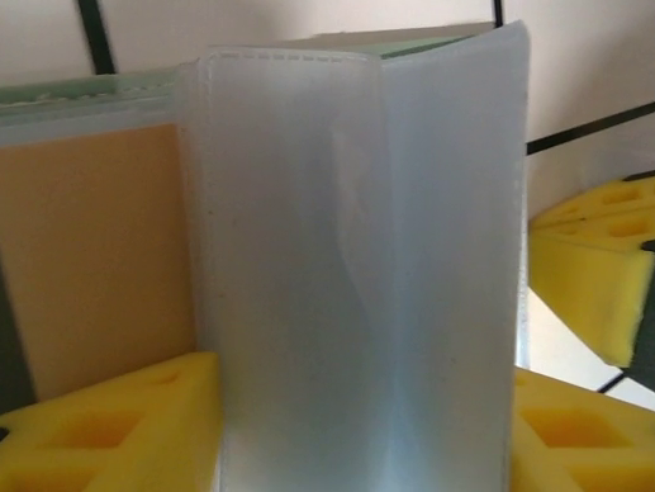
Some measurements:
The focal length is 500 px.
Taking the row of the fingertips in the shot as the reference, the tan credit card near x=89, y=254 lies above it.
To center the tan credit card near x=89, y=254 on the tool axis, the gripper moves 0.04 m to the left and 0.03 m up.
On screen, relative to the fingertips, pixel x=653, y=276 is higher.
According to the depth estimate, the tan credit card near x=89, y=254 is 0.08 m from the camera.
